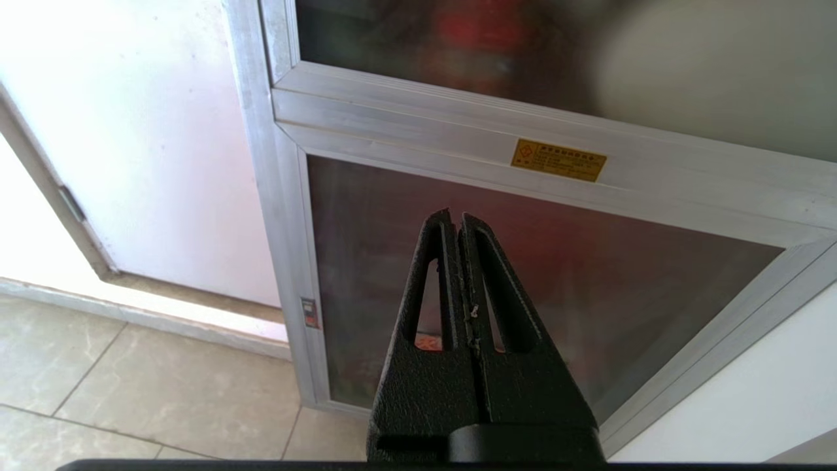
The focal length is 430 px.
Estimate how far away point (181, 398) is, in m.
1.093
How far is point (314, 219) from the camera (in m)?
0.539
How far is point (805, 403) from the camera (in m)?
0.441
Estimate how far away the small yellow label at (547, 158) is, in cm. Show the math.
Real size ~ 8.6 cm
Endpoints: (514, 151), (603, 170)
Size in the image = sqrt((603 - 514)**2 + (170 - 151)**2) = 91 px
Depth = focal length * real size / size in the image = 430 * 8.6 / 91 = 40.6 cm
